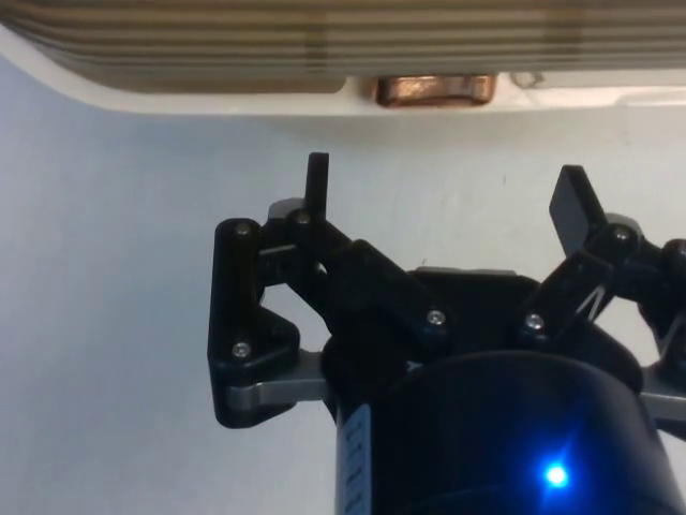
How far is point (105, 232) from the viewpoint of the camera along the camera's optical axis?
1.369ft

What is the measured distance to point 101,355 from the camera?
451 mm

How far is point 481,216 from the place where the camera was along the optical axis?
0.412m

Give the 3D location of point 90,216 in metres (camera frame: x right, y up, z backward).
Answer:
(-0.160, 0.033, -0.413)

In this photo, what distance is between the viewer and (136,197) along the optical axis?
409mm

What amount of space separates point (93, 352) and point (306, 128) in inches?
8.42

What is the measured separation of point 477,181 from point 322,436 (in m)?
0.215

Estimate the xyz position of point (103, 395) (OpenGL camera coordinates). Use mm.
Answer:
(-171, -89, -464)

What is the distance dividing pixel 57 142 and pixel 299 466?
10.99 inches

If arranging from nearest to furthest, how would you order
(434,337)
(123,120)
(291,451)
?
(434,337), (123,120), (291,451)

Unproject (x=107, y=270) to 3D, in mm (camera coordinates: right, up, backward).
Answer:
(-155, -1, -427)

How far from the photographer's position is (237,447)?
482 mm

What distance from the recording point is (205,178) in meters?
0.404

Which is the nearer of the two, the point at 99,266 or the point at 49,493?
the point at 99,266

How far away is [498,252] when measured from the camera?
16.60 inches

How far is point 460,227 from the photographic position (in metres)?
0.415

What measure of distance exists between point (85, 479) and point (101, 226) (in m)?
0.203

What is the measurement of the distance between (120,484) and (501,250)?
0.329 meters

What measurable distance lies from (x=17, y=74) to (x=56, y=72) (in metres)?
0.173

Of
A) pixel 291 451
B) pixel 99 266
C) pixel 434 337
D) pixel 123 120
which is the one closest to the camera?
pixel 434 337

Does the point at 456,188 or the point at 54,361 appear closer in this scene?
the point at 456,188

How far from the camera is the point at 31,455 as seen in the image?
48.4cm

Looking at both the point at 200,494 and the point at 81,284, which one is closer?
the point at 81,284
